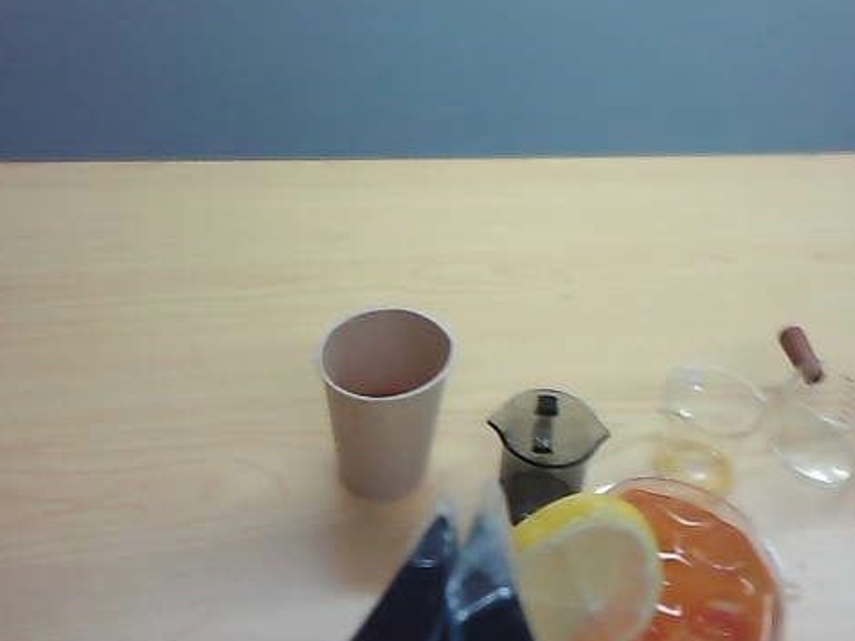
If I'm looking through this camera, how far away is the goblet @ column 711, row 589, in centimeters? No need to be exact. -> The camera is 24 cm from the goblet @ column 711, row 589.
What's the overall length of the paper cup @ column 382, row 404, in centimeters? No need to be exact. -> close to 11 cm
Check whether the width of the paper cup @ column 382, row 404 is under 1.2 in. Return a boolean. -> False
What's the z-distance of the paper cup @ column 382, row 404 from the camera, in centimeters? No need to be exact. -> I'd estimate 42 cm.
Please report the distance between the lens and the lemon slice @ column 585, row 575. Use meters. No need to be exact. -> About 0.22 m.
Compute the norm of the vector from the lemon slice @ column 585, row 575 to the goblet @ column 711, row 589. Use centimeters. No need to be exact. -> Around 5 cm.
